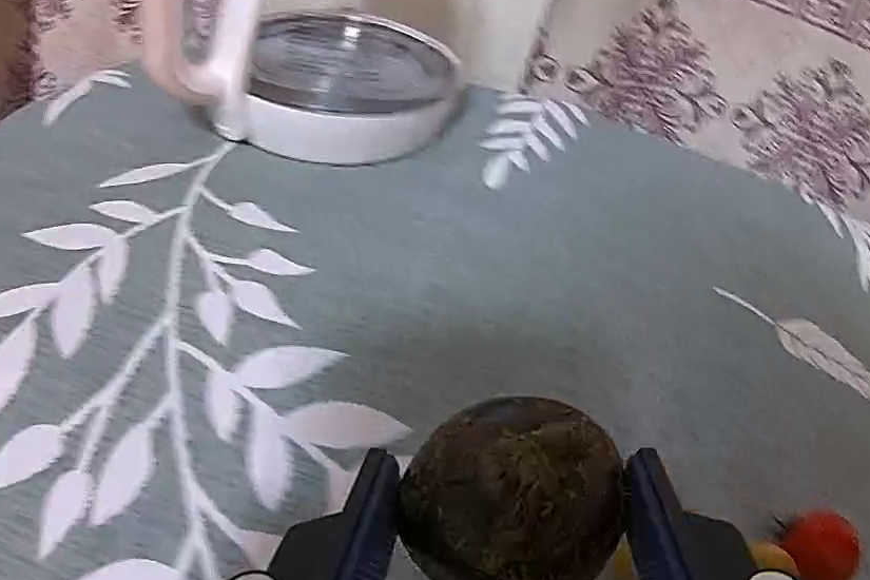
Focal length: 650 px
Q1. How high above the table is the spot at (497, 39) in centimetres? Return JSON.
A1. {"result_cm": 1.5}

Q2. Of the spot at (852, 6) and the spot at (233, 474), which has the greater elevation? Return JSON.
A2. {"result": "spot at (852, 6)"}

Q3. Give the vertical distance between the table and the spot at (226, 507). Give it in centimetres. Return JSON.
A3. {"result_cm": 0.0}

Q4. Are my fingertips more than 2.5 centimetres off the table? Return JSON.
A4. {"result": true}

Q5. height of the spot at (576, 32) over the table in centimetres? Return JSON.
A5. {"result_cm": 5.3}

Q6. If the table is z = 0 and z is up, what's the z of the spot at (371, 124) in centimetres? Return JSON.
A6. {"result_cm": 1.9}

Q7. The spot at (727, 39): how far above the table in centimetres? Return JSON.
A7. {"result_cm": 8.3}

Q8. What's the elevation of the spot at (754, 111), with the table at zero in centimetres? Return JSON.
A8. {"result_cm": 3.4}

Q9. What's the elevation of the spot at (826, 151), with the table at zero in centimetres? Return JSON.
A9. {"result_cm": 3.1}

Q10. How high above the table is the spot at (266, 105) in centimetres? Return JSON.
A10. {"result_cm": 2.1}

